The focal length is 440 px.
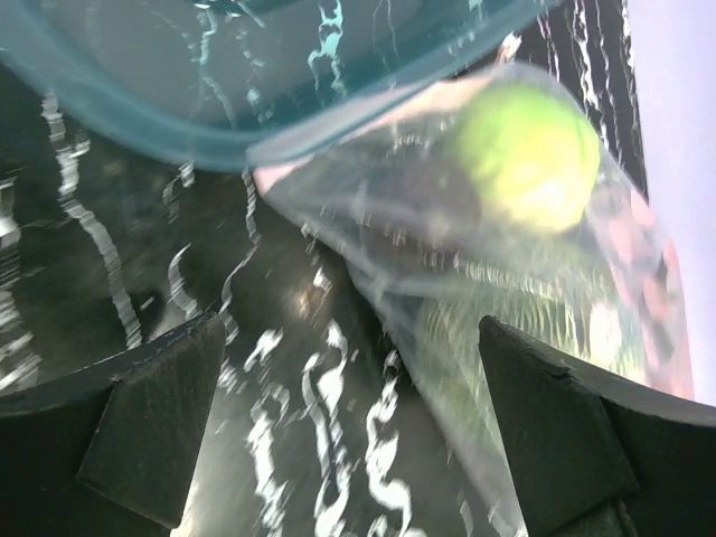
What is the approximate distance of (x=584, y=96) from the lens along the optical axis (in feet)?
1.341

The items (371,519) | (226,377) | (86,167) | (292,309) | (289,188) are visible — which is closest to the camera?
(289,188)

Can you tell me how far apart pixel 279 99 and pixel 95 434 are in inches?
7.99

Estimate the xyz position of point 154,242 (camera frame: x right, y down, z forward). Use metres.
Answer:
(-0.096, -0.014, 0.203)

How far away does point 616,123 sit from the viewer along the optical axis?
441 mm

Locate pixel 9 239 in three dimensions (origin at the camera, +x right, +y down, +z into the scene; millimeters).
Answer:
(-141, -13, 173)

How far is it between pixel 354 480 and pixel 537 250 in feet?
0.551

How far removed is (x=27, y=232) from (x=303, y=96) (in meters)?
0.151

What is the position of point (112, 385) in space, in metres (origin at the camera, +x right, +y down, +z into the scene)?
(-0.049, 0.022, 0.085)

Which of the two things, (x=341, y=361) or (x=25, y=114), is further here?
(x=341, y=361)

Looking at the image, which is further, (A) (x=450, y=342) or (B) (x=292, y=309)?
(B) (x=292, y=309)

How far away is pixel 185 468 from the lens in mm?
122

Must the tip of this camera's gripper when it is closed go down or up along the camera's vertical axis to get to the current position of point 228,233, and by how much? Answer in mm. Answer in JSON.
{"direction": "up", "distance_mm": 39}

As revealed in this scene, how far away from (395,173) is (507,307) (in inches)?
3.09

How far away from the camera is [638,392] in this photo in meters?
0.088

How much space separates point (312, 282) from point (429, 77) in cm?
12.1

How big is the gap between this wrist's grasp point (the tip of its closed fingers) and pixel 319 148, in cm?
7.1

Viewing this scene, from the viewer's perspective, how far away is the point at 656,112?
1.589 feet

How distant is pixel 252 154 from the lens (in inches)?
5.95

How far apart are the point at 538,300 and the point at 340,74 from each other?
0.571 ft

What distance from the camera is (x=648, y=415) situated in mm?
69

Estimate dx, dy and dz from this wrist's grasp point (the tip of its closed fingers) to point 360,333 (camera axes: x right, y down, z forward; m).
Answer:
(0.003, 0.018, 0.114)

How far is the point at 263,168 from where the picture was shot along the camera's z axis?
0.154 metres

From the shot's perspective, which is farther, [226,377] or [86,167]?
[226,377]

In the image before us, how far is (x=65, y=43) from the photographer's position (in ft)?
0.609

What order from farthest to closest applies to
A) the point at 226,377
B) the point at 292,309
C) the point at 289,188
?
the point at 292,309 → the point at 226,377 → the point at 289,188

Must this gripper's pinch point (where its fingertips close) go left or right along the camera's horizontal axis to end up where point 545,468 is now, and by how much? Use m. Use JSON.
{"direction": "right", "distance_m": 0.046}
